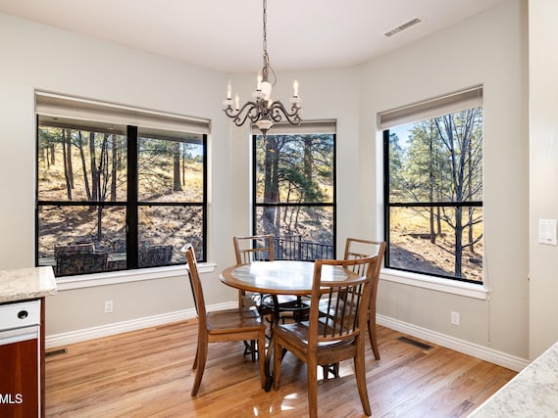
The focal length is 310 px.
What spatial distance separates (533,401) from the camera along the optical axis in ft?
2.00

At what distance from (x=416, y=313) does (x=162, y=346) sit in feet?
8.30

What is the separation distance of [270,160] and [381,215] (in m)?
1.53

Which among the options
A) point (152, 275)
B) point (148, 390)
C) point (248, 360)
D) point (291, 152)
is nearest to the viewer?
point (148, 390)

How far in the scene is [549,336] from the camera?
205cm

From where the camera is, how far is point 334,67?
12.5 feet

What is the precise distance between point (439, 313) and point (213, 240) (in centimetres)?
255

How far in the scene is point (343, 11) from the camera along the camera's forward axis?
8.83ft

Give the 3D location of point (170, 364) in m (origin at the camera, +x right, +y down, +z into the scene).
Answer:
(-0.91, 1.30, 2.57)

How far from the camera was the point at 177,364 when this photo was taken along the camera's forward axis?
8.45 feet

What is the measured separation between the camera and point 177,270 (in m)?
3.58

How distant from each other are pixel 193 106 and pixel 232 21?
117 cm

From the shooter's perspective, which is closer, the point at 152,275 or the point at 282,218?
the point at 152,275

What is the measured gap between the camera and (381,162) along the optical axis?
369 cm

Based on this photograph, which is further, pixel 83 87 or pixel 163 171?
pixel 163 171

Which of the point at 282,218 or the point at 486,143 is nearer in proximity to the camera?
the point at 486,143

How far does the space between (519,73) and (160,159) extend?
137 inches

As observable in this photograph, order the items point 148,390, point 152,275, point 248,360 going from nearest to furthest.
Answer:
point 148,390, point 248,360, point 152,275

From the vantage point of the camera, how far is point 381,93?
141 inches

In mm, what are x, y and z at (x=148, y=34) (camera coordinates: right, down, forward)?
(-1277, -1703, 3010)

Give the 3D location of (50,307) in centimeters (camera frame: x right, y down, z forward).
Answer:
(-214, 93, 284)

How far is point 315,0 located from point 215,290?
320 cm

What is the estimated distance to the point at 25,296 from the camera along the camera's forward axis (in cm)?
153
